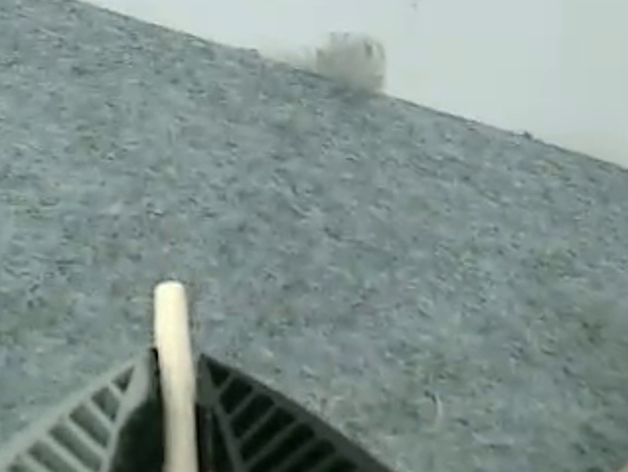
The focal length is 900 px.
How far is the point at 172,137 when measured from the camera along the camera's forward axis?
0.972 ft

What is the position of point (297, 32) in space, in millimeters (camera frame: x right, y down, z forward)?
(-7, -82, 365)

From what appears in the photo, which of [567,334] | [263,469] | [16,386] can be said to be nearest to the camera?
[263,469]

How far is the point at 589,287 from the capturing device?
12.81 inches

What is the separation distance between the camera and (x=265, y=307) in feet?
0.837

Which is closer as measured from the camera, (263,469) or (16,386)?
(263,469)

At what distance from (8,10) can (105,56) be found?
0.119 ft

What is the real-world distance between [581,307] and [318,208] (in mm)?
97

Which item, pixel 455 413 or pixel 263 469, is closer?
pixel 263 469

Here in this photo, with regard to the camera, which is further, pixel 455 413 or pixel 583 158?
pixel 583 158

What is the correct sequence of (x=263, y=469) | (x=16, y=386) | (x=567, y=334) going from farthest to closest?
1. (x=567, y=334)
2. (x=16, y=386)
3. (x=263, y=469)

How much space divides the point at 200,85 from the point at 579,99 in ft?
0.557

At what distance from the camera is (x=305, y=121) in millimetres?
334

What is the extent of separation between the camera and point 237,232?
27.6 cm

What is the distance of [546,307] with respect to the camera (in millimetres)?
308

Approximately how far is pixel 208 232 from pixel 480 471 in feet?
0.339

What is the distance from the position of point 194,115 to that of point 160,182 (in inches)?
1.64

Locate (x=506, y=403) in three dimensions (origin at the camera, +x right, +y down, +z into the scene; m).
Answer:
(0.056, 0.049, 0.266)

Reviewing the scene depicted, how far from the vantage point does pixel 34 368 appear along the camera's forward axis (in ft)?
0.674

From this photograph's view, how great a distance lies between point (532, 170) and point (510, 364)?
114 millimetres

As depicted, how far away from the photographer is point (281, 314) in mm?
256

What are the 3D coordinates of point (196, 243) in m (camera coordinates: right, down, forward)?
(-0.035, 0.002, 0.264)

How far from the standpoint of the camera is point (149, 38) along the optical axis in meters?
0.330
